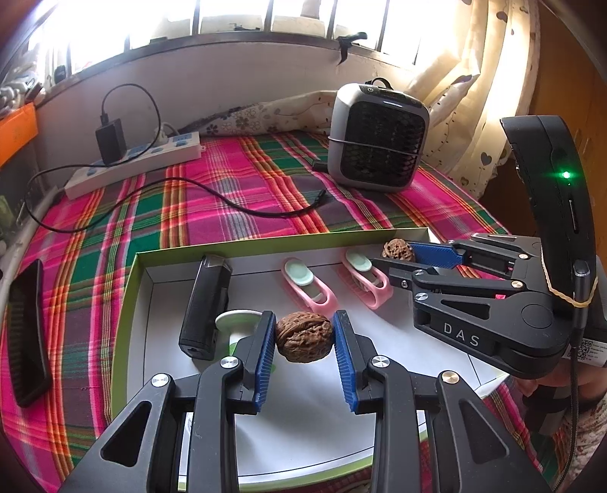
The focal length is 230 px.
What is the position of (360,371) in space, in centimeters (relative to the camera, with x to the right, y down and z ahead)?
(2.0, 3.9, 7.2)

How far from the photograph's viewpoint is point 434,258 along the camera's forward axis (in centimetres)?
16.0

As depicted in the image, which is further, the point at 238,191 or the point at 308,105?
the point at 308,105

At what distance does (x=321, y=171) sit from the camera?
0.306 m

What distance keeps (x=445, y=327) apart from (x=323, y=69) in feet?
1.721

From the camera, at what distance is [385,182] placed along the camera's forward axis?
26.8cm

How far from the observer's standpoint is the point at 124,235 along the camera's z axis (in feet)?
0.624

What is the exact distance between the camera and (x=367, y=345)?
0.295 feet

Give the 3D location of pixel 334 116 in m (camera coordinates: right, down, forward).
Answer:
(0.036, -0.161, 0.229)

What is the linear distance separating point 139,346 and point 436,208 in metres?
0.363

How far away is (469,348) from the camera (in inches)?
3.10

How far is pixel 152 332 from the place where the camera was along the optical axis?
0.435ft

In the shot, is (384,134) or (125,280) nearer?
(125,280)

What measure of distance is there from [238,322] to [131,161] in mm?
319

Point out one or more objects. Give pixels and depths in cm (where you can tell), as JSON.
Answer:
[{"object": "green-edged box", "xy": [129, 303], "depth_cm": 11.6}, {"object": "black phone", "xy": [27, 333]}, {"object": "white power strip", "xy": [133, 163], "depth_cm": 26.2}, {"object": "brown walnut", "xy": [304, 336], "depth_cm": 10.7}]

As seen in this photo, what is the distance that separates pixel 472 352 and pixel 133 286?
19.4 centimetres

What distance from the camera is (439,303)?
0.315ft

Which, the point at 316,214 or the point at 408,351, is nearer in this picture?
the point at 408,351
